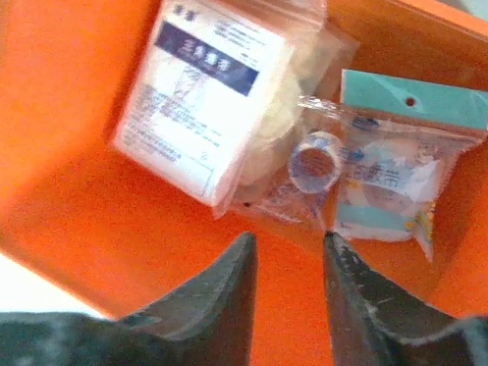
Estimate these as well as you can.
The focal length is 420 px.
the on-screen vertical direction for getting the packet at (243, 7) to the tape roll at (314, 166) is down
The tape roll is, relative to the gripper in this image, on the right.
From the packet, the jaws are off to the right as seen in the photo.
